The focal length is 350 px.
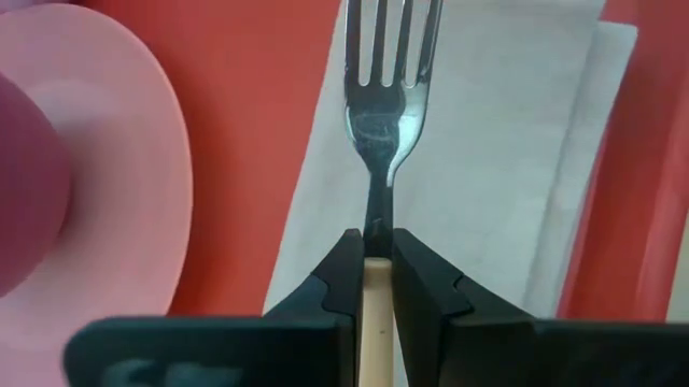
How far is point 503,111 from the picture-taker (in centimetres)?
14.3

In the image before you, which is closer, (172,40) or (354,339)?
(354,339)

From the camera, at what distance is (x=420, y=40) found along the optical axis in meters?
0.10

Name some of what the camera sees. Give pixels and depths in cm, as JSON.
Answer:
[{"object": "fork", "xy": [377, 114], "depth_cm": 10.8}]

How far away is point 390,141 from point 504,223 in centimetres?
6.5

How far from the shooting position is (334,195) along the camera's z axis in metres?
0.16

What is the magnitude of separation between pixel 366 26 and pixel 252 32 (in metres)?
0.11

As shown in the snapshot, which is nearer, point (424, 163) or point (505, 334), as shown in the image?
point (505, 334)

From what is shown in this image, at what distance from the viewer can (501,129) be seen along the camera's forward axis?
0.14 m

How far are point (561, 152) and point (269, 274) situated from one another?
141 mm

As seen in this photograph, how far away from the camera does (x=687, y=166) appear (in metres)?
0.12

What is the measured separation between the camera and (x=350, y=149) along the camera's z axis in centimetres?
16.4

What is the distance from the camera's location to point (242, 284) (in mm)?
179

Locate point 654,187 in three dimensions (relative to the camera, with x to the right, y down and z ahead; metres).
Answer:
(0.112, -0.002, 0.125)

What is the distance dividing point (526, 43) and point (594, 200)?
0.224ft

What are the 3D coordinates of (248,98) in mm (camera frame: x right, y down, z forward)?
(-53, -52, 192)

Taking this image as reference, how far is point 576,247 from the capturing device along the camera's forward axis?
13.5 centimetres

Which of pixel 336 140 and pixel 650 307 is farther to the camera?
pixel 336 140
